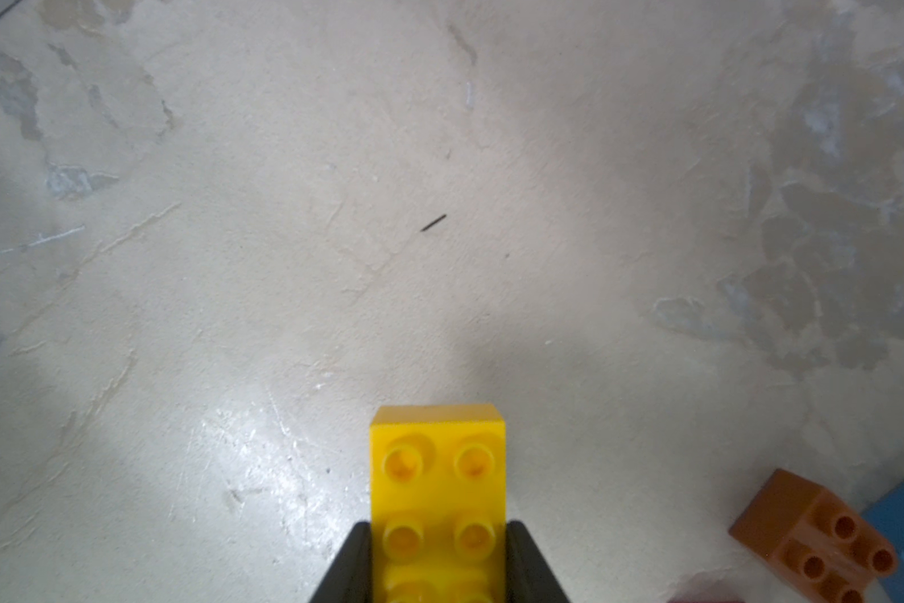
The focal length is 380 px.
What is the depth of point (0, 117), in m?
0.154
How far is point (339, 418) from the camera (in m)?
0.153
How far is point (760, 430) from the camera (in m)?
0.153
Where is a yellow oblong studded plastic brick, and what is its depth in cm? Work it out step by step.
Location: (437, 446)
Opposite edges: (374, 540), (503, 540)
Span in the image = 503 - 374 = 129 px
True span ≈ 2.9 cm
Depth = focal length · true span / span in the image = 380 · 2.9 / 129 = 8.5 cm
